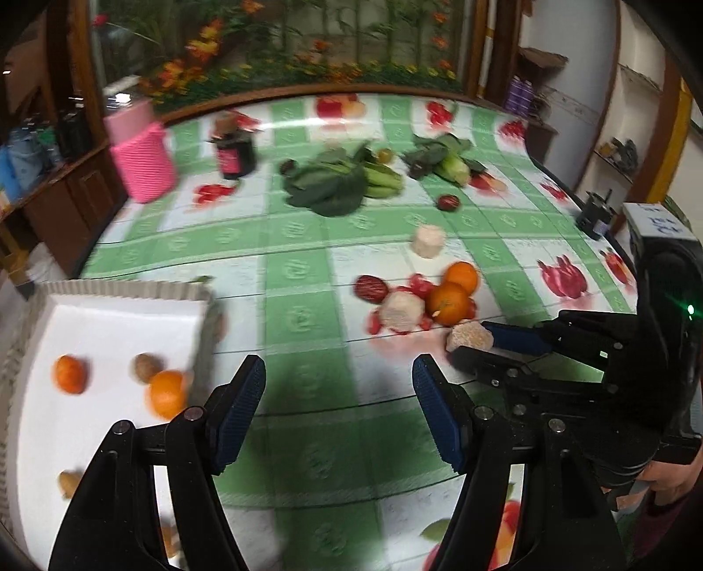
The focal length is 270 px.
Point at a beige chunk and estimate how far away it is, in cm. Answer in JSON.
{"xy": [428, 242], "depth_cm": 22.3}
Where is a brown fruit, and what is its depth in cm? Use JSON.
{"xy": [369, 288], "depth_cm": 19.6}
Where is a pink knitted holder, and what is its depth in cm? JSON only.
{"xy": [143, 161], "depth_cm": 25.6}
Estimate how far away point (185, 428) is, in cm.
6.4
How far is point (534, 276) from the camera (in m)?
0.227
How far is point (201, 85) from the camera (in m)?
0.775
